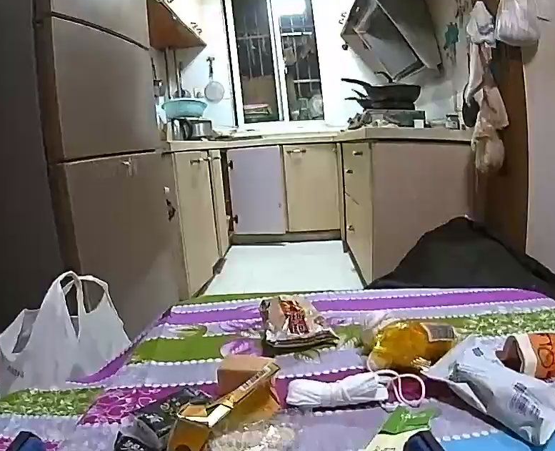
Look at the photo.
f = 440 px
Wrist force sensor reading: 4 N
[request] At what distance from the camera does the white plastic bag seen at column 58, row 334 appear? No need to be exact. Reply in plain English.
[reply] The distance from the camera to the white plastic bag seen at column 58, row 334 is 67 cm.
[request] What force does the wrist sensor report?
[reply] The wrist sensor reports a force of 4 N.
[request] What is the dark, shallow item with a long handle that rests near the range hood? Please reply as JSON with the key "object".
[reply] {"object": "frying pan"}
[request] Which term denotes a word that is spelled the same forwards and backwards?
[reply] A palindrome
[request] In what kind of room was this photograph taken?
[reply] The photograph was taken in a kitchen.
[request] Could you tell me how far apart the white plastic bag seen at column 58, row 334 and the spot seen at column 219, row 416 really are? No need to be exact. Reply in plain English.
[reply] Going straight from the white plastic bag seen at column 58, row 334 to the spot seen at column 219, row 416 covers 52 cm.
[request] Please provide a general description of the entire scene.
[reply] Assorted packages and a bundle of white cord lie on a colourful patterned cloth in the foreground. Behind them, light-coloured cabinets and a countertop surround a pale floor. A window with bars is set in the far wall, and plastic bags hang on the right.
[request] how much further is pixel column 241, row 137 than pixel column 158, row 411 from the cam
No need to be exact. Reply in plain English.
[reply] Relative to the camera, pixel column 241, row 137 is deeper than pixel column 158, row 411 by 290 cm.
